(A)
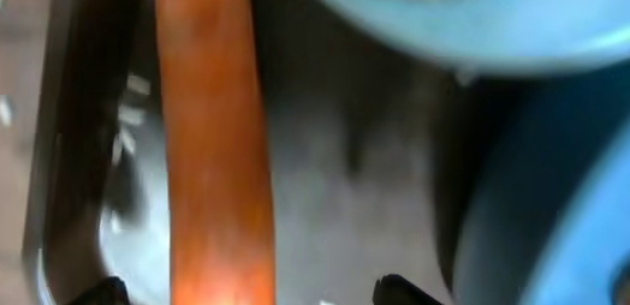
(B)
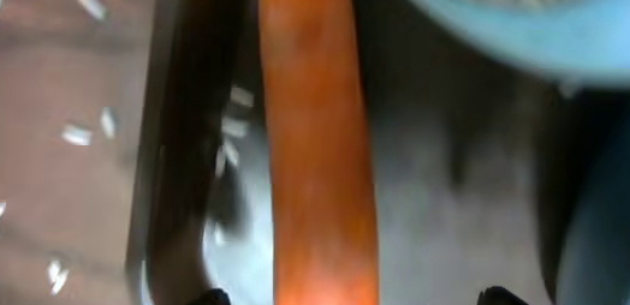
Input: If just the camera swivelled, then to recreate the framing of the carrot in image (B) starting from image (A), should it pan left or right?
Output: left
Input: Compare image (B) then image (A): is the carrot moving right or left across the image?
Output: left
